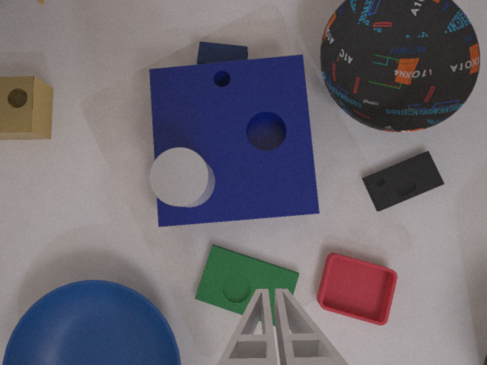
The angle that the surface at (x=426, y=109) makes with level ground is 51 degrees.
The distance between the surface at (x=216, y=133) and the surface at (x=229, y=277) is 15.0 centimetres.
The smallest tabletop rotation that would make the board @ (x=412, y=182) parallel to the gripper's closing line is 22 degrees.
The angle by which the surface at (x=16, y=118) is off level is 0 degrees.
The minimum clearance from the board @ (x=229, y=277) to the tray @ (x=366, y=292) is 2.4 centimetres.
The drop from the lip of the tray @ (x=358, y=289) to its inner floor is 1.3 centimetres.
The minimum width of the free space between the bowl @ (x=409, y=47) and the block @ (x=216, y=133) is 1.5 centimetres.
